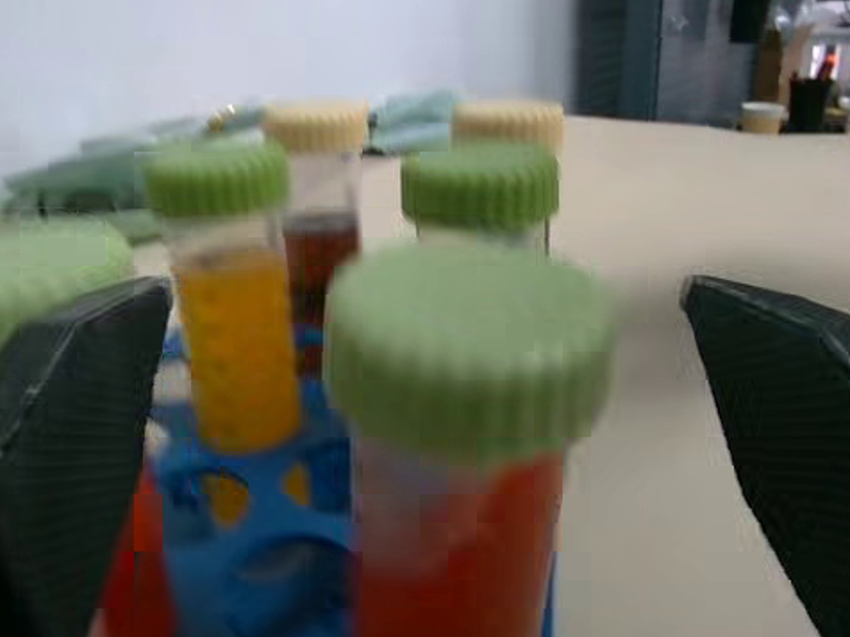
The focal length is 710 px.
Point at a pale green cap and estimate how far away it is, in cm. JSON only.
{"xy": [466, 354], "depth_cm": 7.9}
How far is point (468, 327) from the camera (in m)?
0.084
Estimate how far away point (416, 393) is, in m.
0.080
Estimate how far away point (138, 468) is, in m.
0.087
